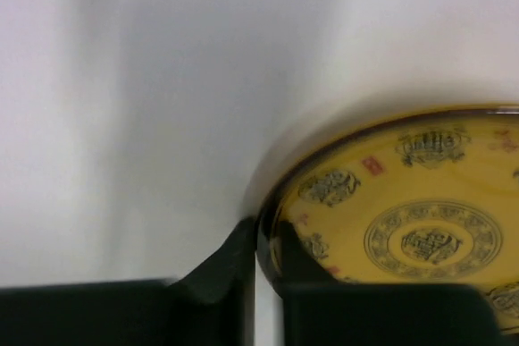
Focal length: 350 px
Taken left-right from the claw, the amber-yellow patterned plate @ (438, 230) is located 0.067 m right.
